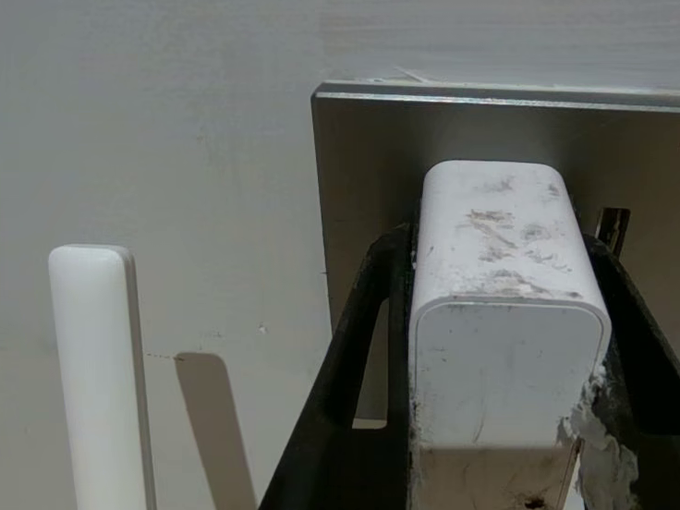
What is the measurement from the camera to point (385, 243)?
0.12 m

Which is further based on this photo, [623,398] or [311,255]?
[311,255]

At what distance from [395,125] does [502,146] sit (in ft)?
0.07

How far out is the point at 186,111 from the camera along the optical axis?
13.2 cm

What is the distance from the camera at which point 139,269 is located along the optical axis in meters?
0.16

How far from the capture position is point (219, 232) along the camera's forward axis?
14.6cm

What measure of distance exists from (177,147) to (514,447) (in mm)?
93

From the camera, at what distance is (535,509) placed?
107 millimetres

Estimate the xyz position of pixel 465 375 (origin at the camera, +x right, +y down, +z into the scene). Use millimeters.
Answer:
(20, 19, 94)

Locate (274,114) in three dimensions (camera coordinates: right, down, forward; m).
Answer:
(-0.013, -0.029, 0.129)

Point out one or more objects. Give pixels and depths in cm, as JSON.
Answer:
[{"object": "small white cube-shaped adapter", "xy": [502, 323], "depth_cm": 8.8}, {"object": "square grey metallic wall socket", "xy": [673, 203], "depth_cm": 11.5}]

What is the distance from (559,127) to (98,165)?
0.327ft

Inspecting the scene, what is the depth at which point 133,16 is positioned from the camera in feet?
0.41

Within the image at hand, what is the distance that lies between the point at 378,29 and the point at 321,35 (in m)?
0.01

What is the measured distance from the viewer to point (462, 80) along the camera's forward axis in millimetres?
118

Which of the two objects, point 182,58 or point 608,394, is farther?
point 182,58

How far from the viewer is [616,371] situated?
8.6 cm

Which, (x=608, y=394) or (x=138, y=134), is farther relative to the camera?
(x=138, y=134)
